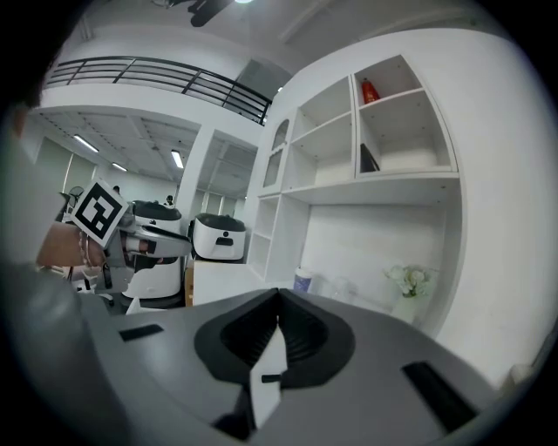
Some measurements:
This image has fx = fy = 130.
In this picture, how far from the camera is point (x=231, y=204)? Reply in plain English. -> Around 644.6cm.
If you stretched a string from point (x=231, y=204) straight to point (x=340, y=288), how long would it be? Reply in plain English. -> Roughly 674.7cm.
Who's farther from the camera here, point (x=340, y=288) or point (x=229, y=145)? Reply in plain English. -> The farther one is point (x=229, y=145).
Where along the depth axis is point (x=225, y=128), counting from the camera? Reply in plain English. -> I'd estimate 174.5cm.
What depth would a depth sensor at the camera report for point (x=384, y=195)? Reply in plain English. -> Roughly 39.6cm from the viewpoint.
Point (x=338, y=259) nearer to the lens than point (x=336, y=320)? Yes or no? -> no
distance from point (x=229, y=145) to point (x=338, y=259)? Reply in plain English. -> They're about 257.7cm apart.
